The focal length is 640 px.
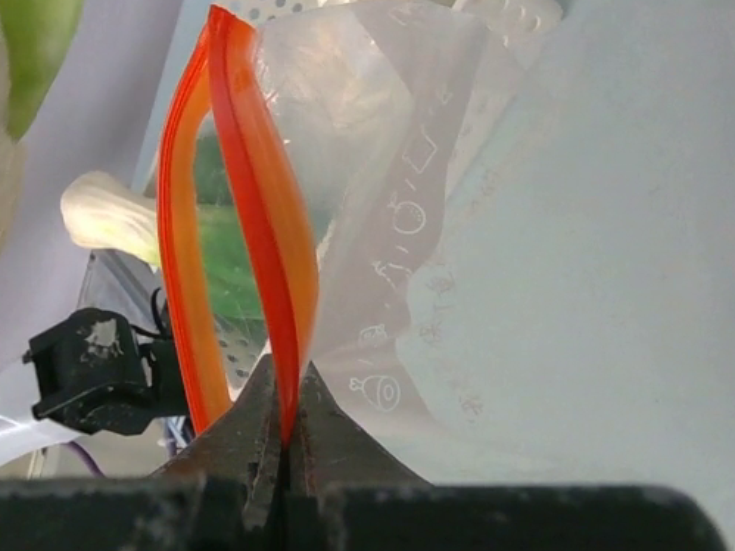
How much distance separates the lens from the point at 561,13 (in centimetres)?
34.8

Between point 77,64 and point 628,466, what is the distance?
2.024ft

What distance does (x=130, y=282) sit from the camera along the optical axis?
675 millimetres

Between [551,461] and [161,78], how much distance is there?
55.8cm

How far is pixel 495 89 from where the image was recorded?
371mm

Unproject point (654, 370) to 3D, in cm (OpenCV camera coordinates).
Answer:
(12.8, 4.3, 30.1)

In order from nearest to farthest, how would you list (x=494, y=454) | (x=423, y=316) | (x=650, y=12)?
(x=650, y=12) < (x=494, y=454) < (x=423, y=316)

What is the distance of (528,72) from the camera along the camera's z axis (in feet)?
1.178

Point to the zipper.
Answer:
(249, 158)

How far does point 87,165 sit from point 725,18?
2.031 feet

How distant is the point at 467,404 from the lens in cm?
36.8

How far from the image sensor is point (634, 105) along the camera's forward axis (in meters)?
0.318

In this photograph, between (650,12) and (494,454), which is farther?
(494,454)

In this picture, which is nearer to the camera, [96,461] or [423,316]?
[423,316]

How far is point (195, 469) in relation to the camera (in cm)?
7.8

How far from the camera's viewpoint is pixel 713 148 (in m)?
0.293

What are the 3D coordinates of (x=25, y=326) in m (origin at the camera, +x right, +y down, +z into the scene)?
(-0.427, 0.063, 0.743)

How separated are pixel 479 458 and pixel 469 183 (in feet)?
0.514
